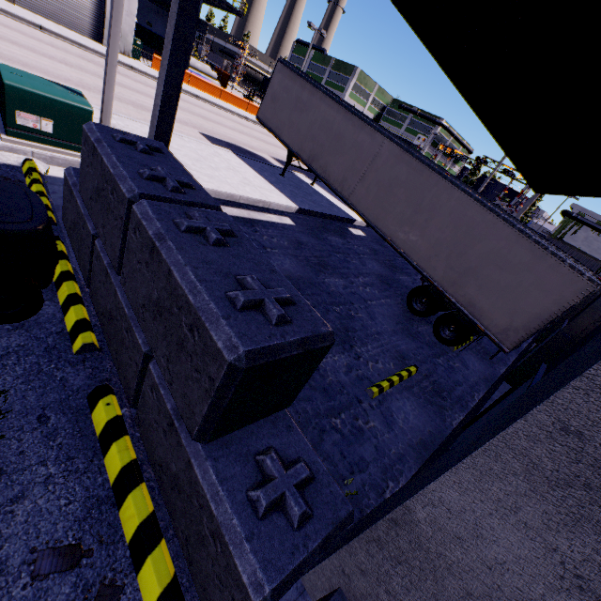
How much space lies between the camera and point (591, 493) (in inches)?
51.3

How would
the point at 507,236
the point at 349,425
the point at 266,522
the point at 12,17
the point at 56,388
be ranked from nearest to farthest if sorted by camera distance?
the point at 266,522 < the point at 56,388 < the point at 349,425 < the point at 507,236 < the point at 12,17

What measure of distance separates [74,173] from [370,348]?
22.3 feet

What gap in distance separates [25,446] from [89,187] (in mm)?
2852

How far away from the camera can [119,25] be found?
6.06 m

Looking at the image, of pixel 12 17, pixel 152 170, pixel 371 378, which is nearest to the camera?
pixel 152 170

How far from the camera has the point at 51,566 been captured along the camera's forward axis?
205 cm

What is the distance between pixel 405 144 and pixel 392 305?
18.0ft

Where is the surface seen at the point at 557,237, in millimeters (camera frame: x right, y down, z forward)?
(47302, -11674, 55344)

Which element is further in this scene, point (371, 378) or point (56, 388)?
point (371, 378)

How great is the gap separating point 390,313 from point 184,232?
8181 millimetres

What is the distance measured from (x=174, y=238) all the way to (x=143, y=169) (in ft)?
4.61

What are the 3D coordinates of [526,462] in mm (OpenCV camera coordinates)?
(1095, 785, 1457)

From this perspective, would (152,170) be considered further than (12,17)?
No

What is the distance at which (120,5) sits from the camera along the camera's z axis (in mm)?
5887

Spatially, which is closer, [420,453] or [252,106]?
[420,453]

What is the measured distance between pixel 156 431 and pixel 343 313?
6149 mm

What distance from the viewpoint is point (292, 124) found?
13656mm

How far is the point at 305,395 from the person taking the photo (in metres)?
5.41

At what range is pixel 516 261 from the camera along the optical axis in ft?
27.1

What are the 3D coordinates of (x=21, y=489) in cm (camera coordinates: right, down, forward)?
(-212, 144, 228)

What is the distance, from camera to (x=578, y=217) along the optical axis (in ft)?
171

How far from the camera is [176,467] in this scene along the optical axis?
94.7 inches
